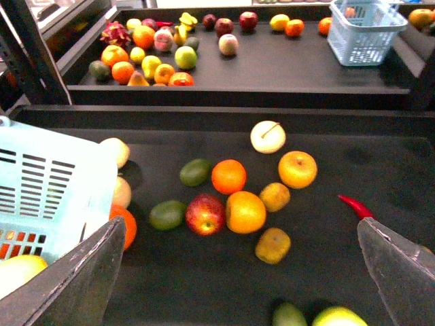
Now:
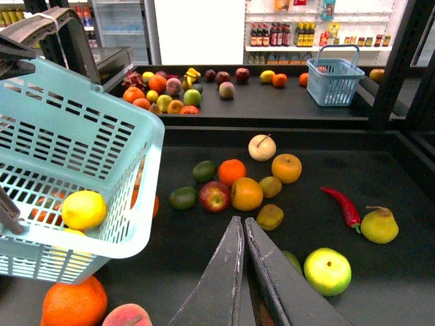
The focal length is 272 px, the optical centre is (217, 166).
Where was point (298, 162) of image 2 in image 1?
[312, 163]
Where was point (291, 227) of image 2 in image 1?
[299, 257]
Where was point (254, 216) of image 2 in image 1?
[253, 242]
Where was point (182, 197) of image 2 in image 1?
[165, 215]
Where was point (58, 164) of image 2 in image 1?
out of view
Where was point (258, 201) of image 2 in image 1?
[259, 223]
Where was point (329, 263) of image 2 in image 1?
out of view
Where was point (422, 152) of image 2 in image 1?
out of view
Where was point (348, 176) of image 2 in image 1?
[374, 177]
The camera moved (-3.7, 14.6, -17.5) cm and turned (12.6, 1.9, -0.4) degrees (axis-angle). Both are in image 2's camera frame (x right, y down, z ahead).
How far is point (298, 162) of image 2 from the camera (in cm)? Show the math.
Match in image 1: (312, 163)
Lens distortion: small
Corrected for the turn = (312, 163) rotated by (-12.6, -1.9, 0.4) degrees = (304, 224)
Disparity in y = 224 - 162 = 62 px
Pixels from centre = 224 - 166 = 58 px
Depth = (focal length * move down - pixels from centre * move ahead) / disparity = (272 * 14.6 - 58 * (-17.5)) / 62 = (3971.2 - (-1015)) / 62 = 4986.2 / 62 = 80.4 cm
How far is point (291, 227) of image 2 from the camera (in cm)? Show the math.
Match in image 1: (299, 257)
Lens distortion: small
Corrected for the turn = (299, 257) rotated by (-12.6, -1.9, 0.4) degrees = (296, 329)
Disparity in y = 329 - 227 = 102 px
Pixels from centre = 329 - 166 = 163 px
Depth = (focal length * move down - pixels from centre * move ahead) / disparity = (272 * 14.6 - 163 * (-17.5)) / 102 = (3971.2 - (-2852.5)) / 102 = 6823.7 / 102 = 66.9 cm
